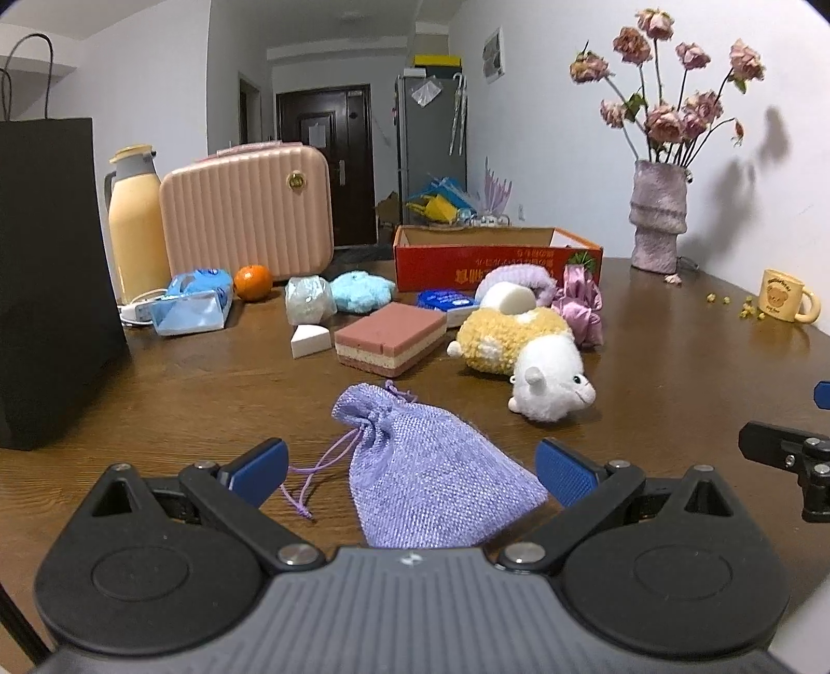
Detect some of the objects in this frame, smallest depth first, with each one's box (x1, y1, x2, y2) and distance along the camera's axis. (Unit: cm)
purple drawstring pouch: [283, 382, 548, 549]; 18.7 cm
yellow white plush toy: [447, 307, 573, 376]; 32.2 cm
red sponge block: [335, 302, 447, 378]; 34.1 cm
purple drawstring pouch: [551, 264, 603, 348]; 37.7 cm
white triangular block: [291, 325, 333, 359]; 39.0 cm
blue tissue pack: [417, 290, 478, 328]; 44.0 cm
blue tissue pack: [150, 269, 233, 336]; 44.5 cm
blue fluffy scrunchie: [330, 271, 396, 315]; 49.0 cm
yellow thermos jug: [104, 145, 171, 304]; 53.6 cm
red cardboard box: [394, 226, 603, 292]; 55.3 cm
orange fruit: [234, 265, 272, 302]; 55.4 cm
pink ribbed case: [160, 142, 334, 280]; 57.6 cm
pink flower vase: [629, 160, 687, 274]; 64.7 cm

